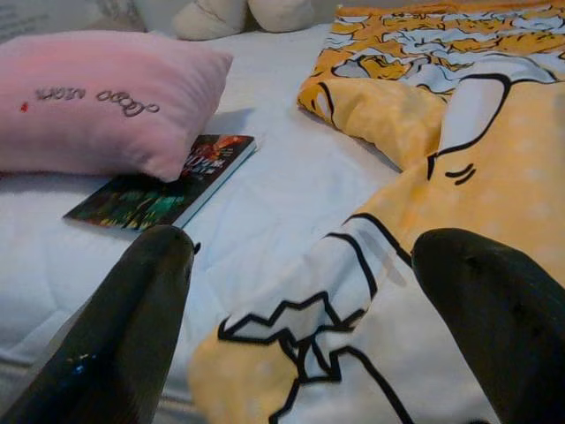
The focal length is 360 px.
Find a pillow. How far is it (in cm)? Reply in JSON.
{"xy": [97, 102], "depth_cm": 36.9}
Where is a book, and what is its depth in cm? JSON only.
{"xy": [134, 202], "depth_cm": 38.9}
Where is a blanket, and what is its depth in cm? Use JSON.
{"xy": [312, 366], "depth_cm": 25.2}
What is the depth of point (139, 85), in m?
0.381
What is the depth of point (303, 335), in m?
0.258
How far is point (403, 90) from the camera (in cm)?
44.6
